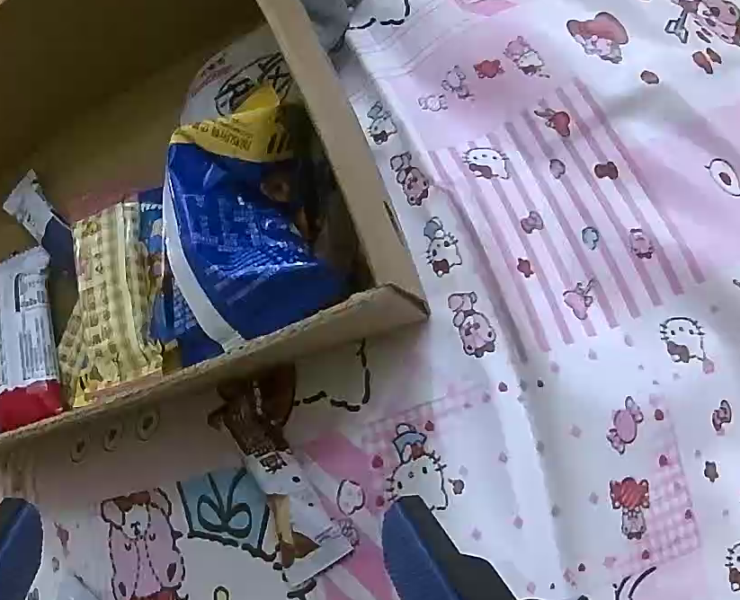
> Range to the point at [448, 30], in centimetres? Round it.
26 centimetres
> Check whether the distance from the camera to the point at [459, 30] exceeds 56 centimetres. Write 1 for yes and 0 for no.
0
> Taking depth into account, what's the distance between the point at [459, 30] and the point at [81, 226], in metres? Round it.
0.21 metres
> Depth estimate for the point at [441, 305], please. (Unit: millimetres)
222 millimetres
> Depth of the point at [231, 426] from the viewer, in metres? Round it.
0.23 metres
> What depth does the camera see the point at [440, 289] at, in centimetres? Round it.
22 centimetres
